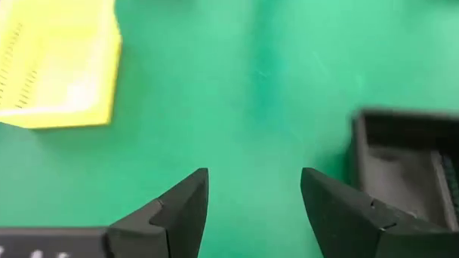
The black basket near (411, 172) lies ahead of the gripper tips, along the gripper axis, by 5 inches.
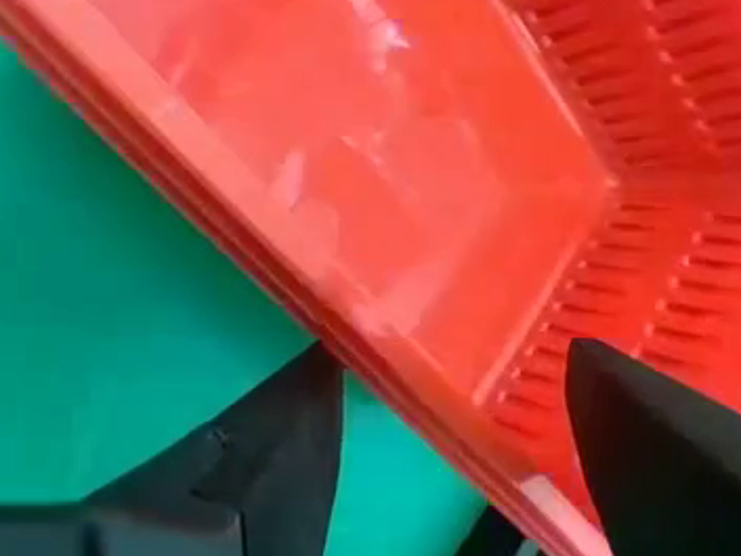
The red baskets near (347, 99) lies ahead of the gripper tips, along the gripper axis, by 3 inches.
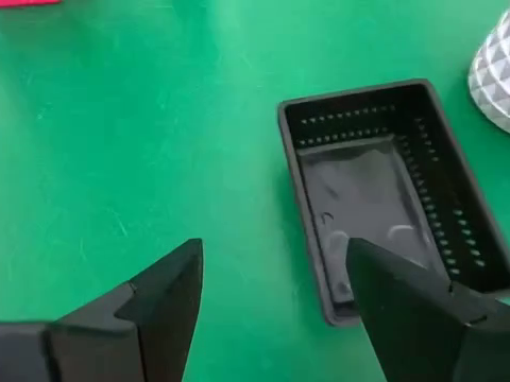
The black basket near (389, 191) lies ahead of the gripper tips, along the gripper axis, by 7 inches.
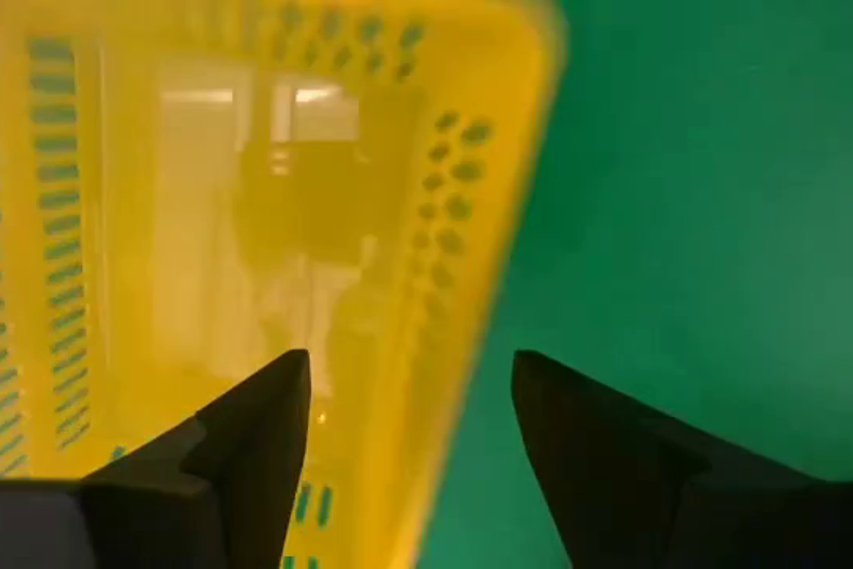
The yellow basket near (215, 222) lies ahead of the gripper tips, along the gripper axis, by 2 inches.
